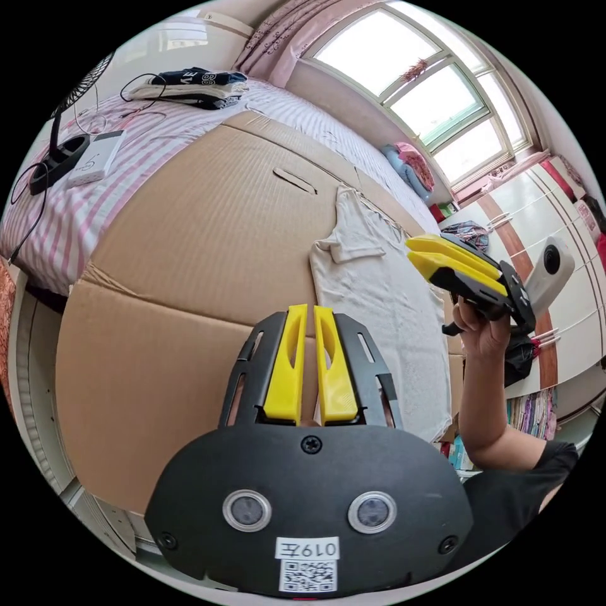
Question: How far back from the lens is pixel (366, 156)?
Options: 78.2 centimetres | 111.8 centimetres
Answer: 111.8 centimetres

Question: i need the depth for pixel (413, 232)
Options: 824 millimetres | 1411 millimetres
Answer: 824 millimetres

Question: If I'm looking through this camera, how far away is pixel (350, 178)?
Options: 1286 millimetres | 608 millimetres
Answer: 608 millimetres

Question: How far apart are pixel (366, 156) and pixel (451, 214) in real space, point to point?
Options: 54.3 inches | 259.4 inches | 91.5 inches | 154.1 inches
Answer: 91.5 inches

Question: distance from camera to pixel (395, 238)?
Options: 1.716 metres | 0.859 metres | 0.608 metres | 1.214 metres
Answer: 0.608 metres

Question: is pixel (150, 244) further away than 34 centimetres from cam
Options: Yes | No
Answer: No

